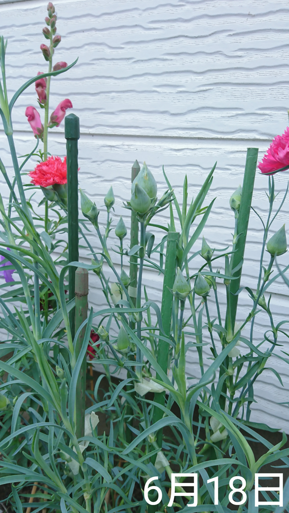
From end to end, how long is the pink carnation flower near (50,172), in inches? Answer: approximately 1.8 inches
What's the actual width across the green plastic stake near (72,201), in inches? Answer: approximately 0.4 inches
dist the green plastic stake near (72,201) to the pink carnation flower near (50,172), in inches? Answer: approximately 2.4 inches
